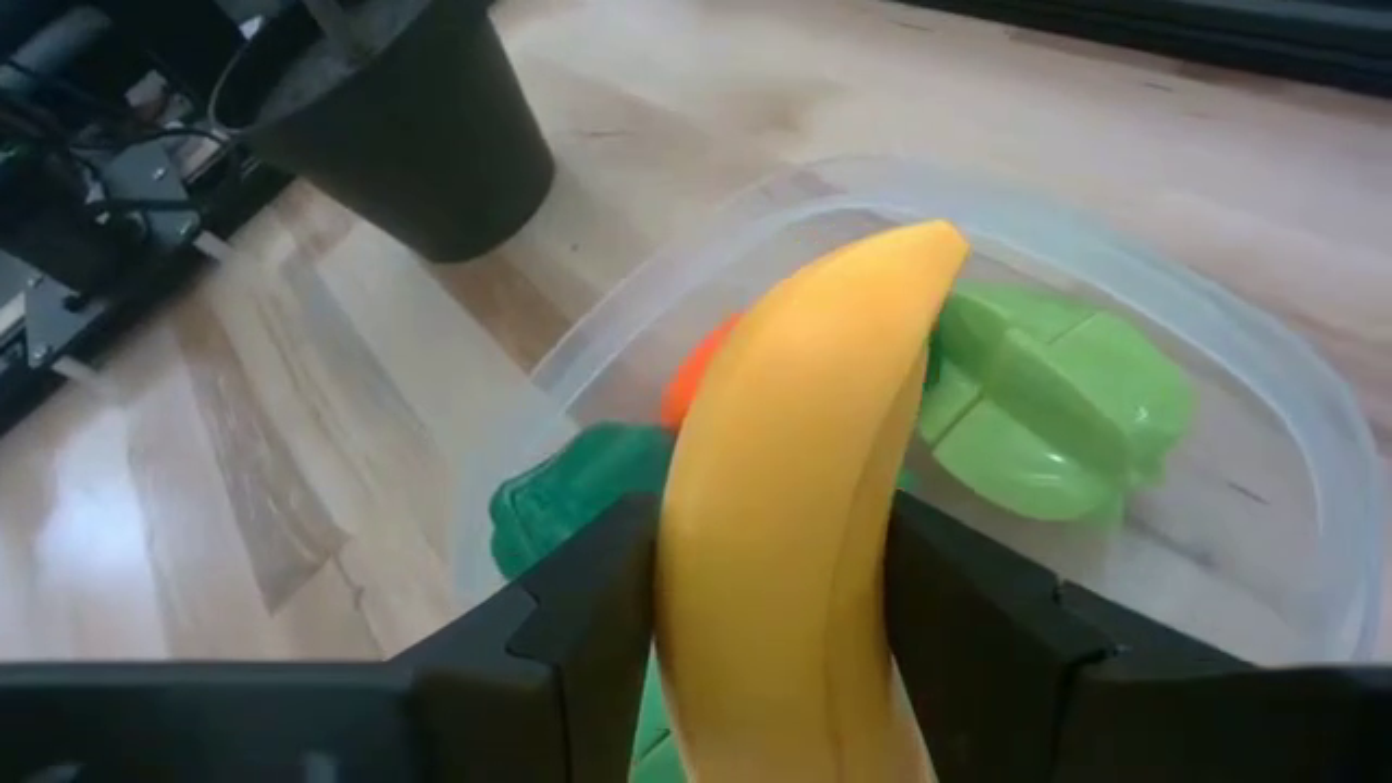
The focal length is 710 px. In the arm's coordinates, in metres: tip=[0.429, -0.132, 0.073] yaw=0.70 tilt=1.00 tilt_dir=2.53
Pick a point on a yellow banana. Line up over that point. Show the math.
Yellow banana: at (805, 470)
Spot straight below the gripper: (766, 516)
Error right in the picture ~ 0.012 m
Error up in the picture ~ -0.005 m, ignoring height (the point only appears above the landing spot because of the viewpoint)
Picture right, in the arm's axes = (cos(yaw), sin(yaw)) = (cos(0.70), sin(0.70)) = (0.765, 0.644)
Picture up, in the arm's axes = (-sin(yaw), cos(yaw)) = (-0.644, 0.765)
Move = error right * picture right + error up * picture up = 0.012 * (0.765, 0.644) + (-0.005) * (-0.644, 0.765) = (0.012, 0.004) m
New position = tip + move = (0.429, -0.132) + (0.012, 0.004) = (0.441, -0.128) m
Length of the move = sqrt(0.012**2 + 0.004**2) = 0.013 m
Lined up already (within 0.02 m)? 0.013 < 0.02, so yes
